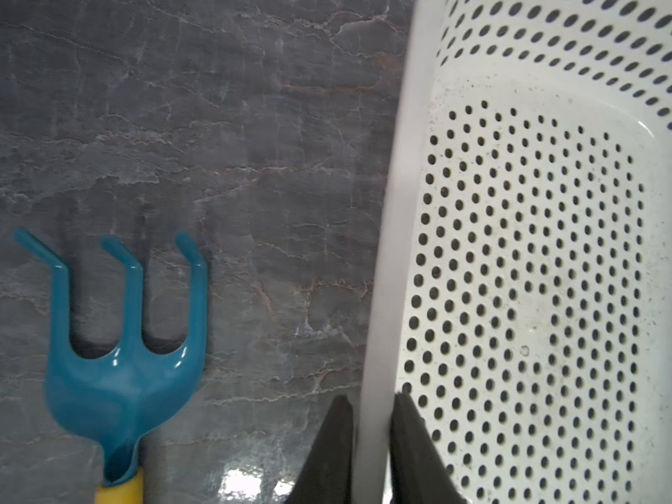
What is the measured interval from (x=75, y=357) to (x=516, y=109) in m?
0.282

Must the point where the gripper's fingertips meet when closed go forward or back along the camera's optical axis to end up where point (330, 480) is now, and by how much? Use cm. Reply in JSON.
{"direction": "back", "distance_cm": 3.3}

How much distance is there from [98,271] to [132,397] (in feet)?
0.208

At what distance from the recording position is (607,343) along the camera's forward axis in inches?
6.71

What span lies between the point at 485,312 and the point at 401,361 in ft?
0.194

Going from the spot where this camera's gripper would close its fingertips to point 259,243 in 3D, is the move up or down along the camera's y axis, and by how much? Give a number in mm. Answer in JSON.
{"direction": "up", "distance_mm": 54}

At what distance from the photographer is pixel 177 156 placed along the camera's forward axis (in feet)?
0.554

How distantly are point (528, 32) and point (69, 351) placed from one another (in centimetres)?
29.9

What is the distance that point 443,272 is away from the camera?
0.536 ft

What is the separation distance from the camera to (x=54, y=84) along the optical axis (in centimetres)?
16.8

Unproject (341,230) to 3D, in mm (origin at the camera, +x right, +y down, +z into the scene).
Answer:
(5, -12, 172)

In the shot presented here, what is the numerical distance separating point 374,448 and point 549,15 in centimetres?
22.3

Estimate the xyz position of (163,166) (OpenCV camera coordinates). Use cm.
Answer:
(-9.4, -4.4, 16.8)

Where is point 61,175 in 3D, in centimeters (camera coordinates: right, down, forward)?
(-14.2, -3.8, 16.5)

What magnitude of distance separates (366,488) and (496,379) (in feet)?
0.427

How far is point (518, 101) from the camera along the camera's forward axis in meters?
0.174

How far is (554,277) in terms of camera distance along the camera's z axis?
16.8 centimetres

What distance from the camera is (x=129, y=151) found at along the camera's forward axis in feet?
0.550

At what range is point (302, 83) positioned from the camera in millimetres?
175

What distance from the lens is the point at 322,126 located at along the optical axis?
0.174 metres

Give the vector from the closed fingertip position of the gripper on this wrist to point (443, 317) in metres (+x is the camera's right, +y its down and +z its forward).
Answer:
(0.053, -0.013, 0.067)

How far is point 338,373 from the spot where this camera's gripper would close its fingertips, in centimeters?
7.4
